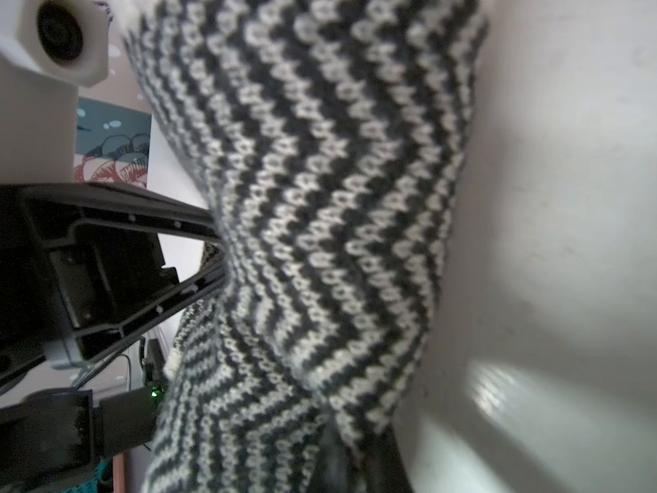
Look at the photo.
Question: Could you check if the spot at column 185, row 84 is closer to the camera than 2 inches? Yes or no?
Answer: No

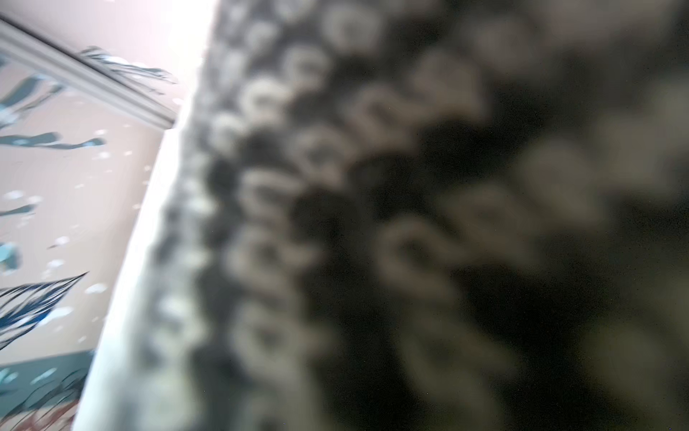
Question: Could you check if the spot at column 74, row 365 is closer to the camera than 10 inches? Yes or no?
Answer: No

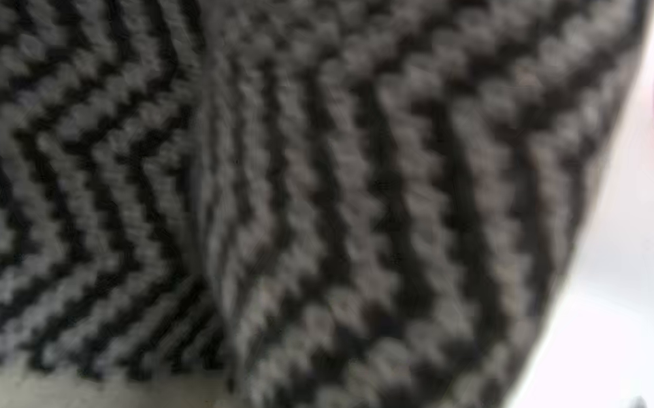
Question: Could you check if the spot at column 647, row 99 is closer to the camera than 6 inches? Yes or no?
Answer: No

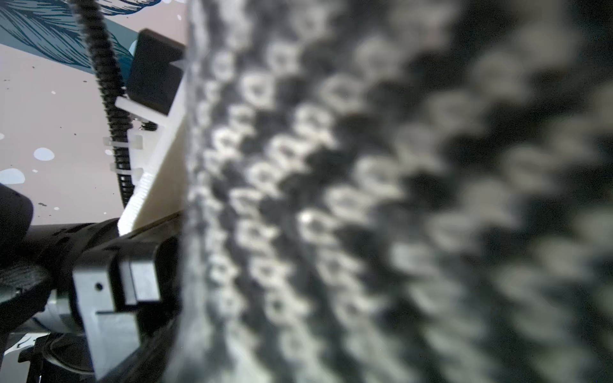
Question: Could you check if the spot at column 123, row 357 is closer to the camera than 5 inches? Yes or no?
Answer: Yes

